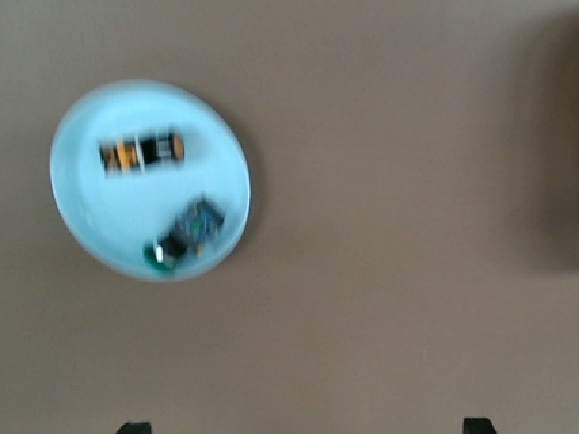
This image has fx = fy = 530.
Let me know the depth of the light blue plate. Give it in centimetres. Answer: 51.3 cm.
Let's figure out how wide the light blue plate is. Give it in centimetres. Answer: 18.5 cm.
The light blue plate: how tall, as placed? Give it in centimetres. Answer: 1.8 cm.
